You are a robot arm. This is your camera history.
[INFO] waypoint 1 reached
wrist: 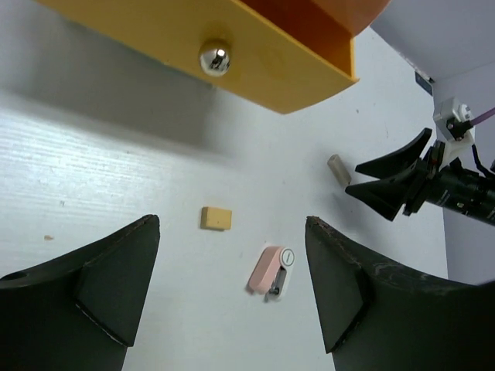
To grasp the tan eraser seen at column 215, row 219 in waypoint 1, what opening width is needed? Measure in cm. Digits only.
3.4
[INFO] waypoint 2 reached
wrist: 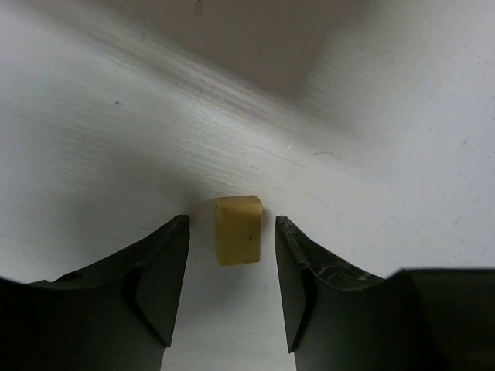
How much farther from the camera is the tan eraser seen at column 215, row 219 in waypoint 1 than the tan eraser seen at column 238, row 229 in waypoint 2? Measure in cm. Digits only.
19.0
